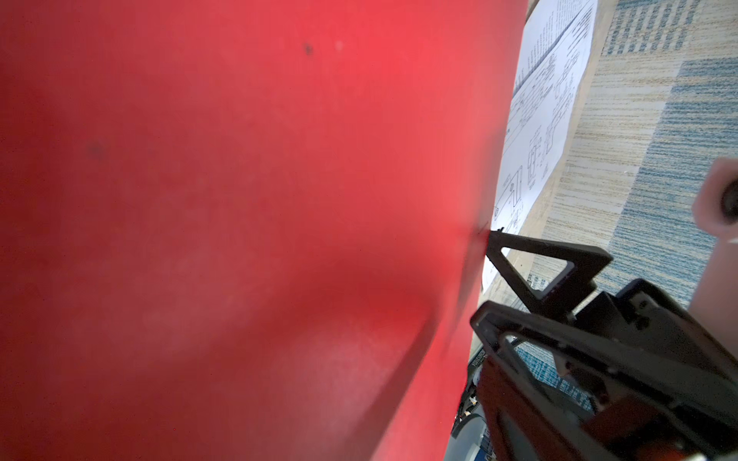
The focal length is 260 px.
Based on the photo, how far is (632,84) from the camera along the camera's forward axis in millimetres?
429

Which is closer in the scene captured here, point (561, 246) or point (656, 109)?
point (561, 246)

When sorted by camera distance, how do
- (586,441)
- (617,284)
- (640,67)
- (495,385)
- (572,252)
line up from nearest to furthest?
(586,441) < (495,385) < (572,252) < (640,67) < (617,284)

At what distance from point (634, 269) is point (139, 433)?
2.346 ft

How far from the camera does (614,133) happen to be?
459 millimetres

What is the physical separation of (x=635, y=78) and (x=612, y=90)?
0.091 feet

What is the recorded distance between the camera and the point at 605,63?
43.9cm

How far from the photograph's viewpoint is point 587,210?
0.513 metres

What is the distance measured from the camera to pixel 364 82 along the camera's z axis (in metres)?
0.067

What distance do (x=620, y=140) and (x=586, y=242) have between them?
189mm

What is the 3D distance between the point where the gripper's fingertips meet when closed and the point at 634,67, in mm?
630

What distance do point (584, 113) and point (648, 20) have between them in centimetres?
13.2

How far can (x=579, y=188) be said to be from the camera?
1.681 feet

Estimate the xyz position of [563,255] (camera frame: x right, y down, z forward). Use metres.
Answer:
(0.148, 0.020, 0.187)

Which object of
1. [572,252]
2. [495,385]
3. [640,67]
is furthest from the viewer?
[640,67]

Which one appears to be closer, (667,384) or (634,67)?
(667,384)

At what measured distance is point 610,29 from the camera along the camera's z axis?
0.406m

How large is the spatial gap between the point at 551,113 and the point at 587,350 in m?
0.277

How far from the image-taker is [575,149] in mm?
498

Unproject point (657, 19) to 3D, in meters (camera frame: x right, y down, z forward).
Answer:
(0.455, -0.296, 0.395)

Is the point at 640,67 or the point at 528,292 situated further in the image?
the point at 640,67

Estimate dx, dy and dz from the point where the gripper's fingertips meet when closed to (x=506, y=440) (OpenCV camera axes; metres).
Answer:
(0.047, 0.012, -0.013)

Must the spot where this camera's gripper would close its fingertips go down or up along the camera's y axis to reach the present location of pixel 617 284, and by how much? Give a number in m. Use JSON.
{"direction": "down", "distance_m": 0.057}

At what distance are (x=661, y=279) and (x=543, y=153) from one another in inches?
15.47

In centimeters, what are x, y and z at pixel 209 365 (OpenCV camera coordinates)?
(-4.0, 3.5, 6.8)

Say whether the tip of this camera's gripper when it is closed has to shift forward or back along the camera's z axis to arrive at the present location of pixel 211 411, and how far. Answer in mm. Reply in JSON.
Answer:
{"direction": "back", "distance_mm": 23}

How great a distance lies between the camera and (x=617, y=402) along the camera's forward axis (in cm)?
10.5
